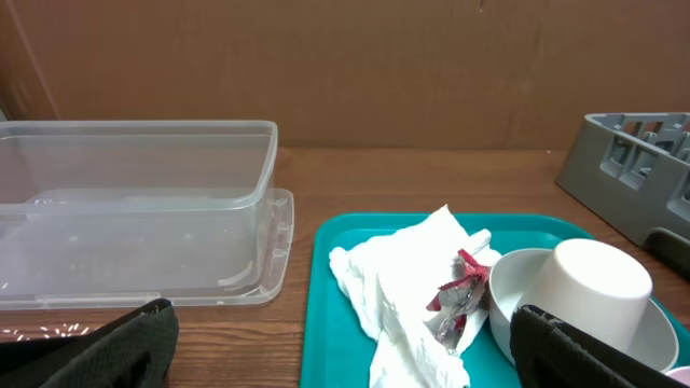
Say the depth of the white cup at (592,282). Answer in m. Reply in plain English.

The depth is 0.217 m.

How far is the red foil packet at (458,291) displaced sideways from the gripper fingers, in m? Reply in plain English.

0.096 m right, approximately.

Left or right: which way must the jaws travel to line up with the white cup at (592,282)? Reply in plain English.

It's right for the white cup at (592,282).

What is the depth value of the red foil packet at (458,291), in m? Reply in plain English.

Looks like 0.300 m.

